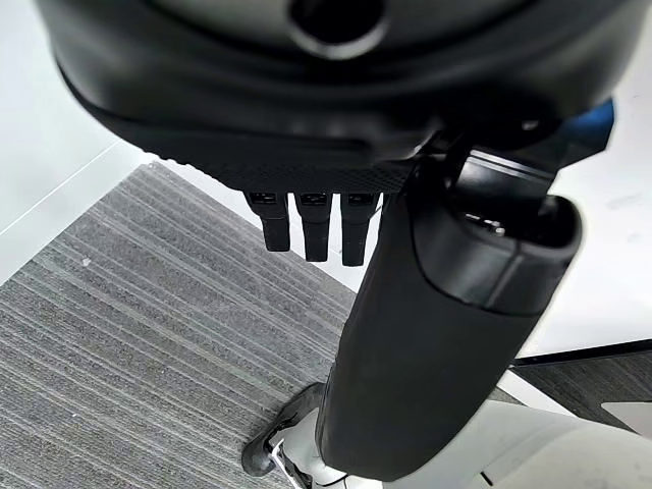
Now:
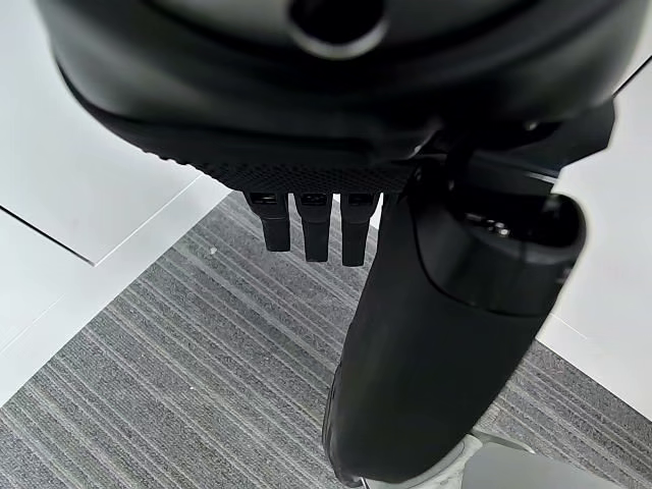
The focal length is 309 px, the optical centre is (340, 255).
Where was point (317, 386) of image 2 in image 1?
[219, 390]
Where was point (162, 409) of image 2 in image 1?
[39, 442]
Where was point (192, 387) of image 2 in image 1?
[74, 414]
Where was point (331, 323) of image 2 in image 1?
[230, 328]
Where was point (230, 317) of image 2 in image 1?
[114, 333]
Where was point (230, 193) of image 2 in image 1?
[105, 197]
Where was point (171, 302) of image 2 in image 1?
[37, 323]
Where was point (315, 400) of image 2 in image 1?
[218, 404]
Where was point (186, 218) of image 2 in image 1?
[49, 227]
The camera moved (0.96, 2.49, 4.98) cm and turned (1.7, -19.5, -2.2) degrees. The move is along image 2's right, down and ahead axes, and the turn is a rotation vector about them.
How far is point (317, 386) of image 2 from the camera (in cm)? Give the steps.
Match in image 1: (219, 390)
Lens distortion: small
Without the rotation = (219, 390) rotated by (-1.7, 19.5, 2.2) degrees = (324, 388)
Disparity in x = 324 − 317 = 7 px, too small to triangulate
Depth by eye ≈ 49.1 cm
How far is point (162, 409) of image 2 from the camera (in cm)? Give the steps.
Match in image 1: (39, 442)
Lens distortion: too large to triangulate
Depth by eye ≈ 46.3 cm
